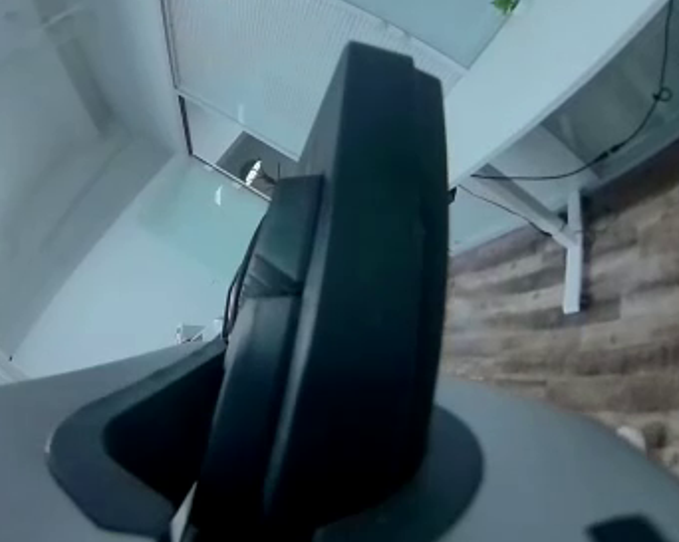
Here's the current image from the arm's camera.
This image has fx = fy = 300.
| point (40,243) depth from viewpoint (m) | 1.99 |
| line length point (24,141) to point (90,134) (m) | 0.75 |
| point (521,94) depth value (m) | 0.52 |
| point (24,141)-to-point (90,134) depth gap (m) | 0.66 |
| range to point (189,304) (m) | 2.38 |
